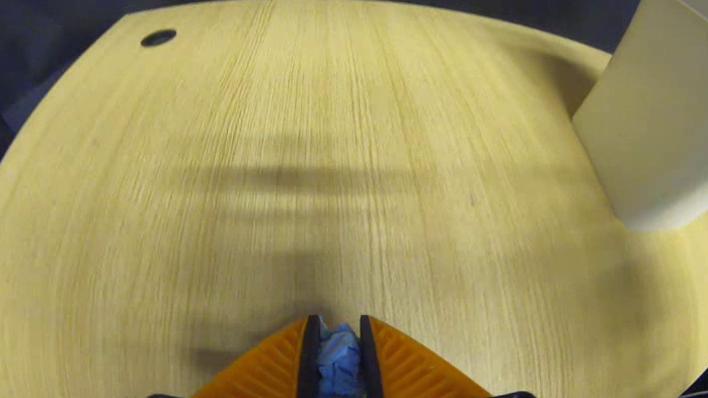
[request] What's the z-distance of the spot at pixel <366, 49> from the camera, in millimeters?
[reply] The depth is 292 mm.
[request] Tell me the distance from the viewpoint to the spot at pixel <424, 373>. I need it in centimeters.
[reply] It's 9 cm away.
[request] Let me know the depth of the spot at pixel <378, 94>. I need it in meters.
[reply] It's roughly 0.26 m from the lens.
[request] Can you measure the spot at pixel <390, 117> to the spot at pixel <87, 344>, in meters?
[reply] I'd say 0.28 m.
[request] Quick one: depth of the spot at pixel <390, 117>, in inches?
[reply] About 10 in from the camera.
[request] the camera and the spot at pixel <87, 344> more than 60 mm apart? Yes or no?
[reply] yes
